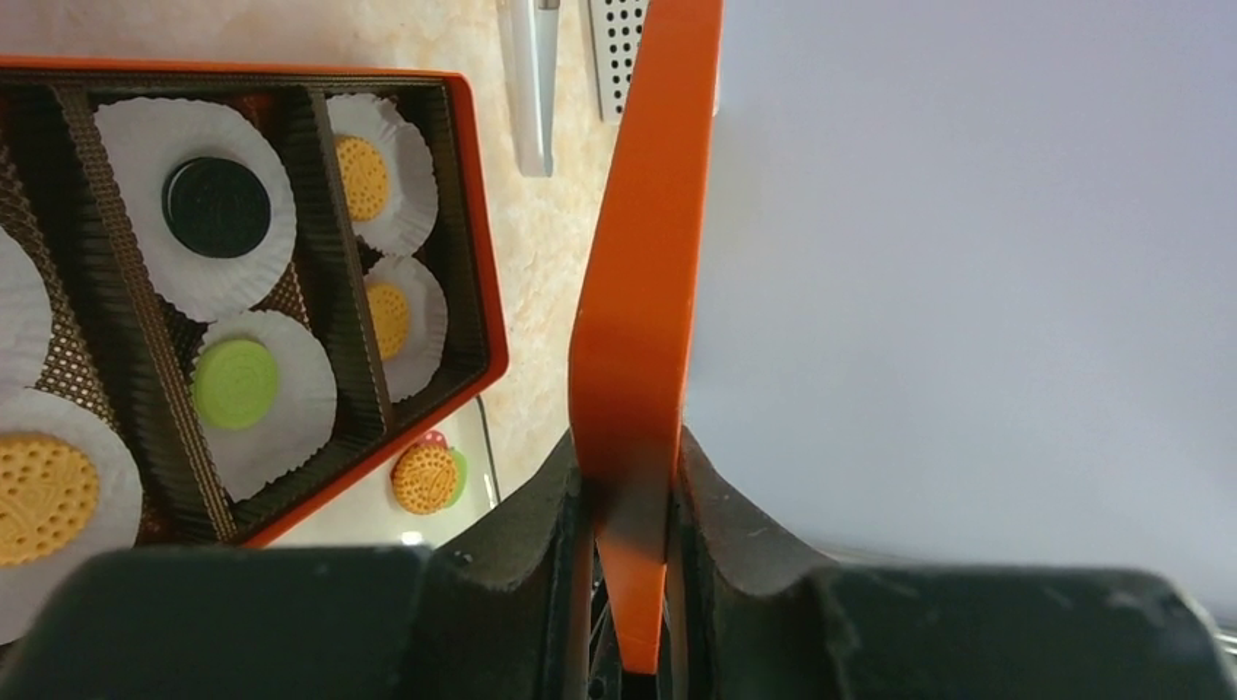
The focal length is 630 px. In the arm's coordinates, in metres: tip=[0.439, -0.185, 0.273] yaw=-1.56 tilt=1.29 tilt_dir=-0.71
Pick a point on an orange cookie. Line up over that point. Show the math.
Orange cookie: pixel (48, 477)
Spot straight below the gripper: (65, 383)
Offset right in the image ≈ -0.007 m
Offset up in the image ≈ -0.035 m
Image right, in the arm's axes = (cos(yaw), sin(yaw)) = (cos(-1.56), sin(-1.56)) = (0.011, -1.000)
Image up, in the arm's axes = (-sin(yaw), cos(yaw)) = (1.000, 0.011)
Move = offset right * image right + offset up * image up = -0.007 * (0.011, -1.000) + (-0.035) * (1.000, 0.011) = (-0.035, 0.007) m
New position = tip + move = (0.439, -0.185) + (-0.035, 0.007) = (0.404, -0.178) m
Distance to move = sqrt((-0.035)^2 + 0.007^2) = 0.036 m
Lined up already (within 0.02 m)? 0.036 >= 0.02, so no
